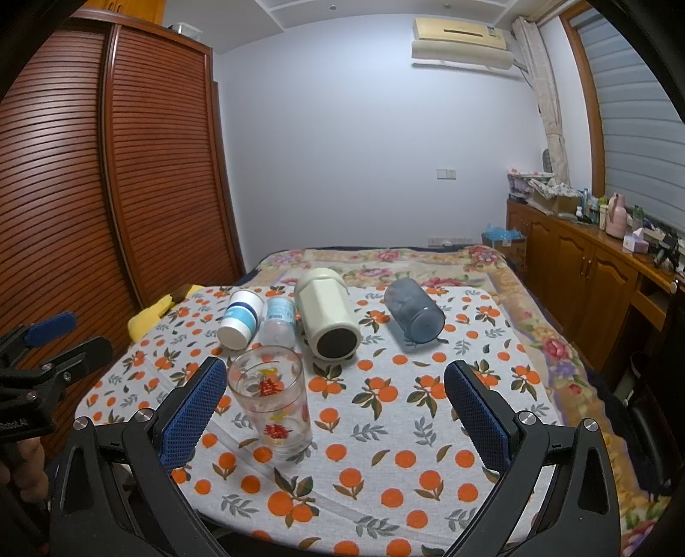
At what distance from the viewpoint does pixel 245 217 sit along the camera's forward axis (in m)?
2.401

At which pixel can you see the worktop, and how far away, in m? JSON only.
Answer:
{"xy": [385, 429], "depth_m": 0.246}

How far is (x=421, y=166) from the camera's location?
1962 millimetres

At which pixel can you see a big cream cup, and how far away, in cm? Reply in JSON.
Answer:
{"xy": [328, 319], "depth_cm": 33.0}

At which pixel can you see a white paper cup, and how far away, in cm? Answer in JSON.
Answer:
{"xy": [240, 319], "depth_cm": 38.2}

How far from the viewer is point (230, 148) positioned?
2.113m

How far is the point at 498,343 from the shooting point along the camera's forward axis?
33.8cm

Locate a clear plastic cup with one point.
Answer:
[279,321]

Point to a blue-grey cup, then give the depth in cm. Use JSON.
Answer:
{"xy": [413, 311], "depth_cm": 35.6}

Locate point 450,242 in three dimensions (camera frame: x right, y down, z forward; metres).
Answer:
(1.034, -0.379, 2.191)

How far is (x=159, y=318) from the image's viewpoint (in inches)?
25.24

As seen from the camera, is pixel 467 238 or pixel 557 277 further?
pixel 467 238

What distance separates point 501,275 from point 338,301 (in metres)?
1.044

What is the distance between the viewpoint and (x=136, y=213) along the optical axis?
75.5cm

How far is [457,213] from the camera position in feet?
6.805

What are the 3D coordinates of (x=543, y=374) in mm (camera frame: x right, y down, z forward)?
(578, 250, 533)

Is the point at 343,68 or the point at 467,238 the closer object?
the point at 343,68

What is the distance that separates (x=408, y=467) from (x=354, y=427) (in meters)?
0.076

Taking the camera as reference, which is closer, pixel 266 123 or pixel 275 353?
pixel 275 353

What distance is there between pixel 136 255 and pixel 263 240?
68.66 inches

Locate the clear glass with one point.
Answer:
[272,403]

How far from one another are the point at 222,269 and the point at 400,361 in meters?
1.253

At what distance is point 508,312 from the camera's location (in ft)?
2.696
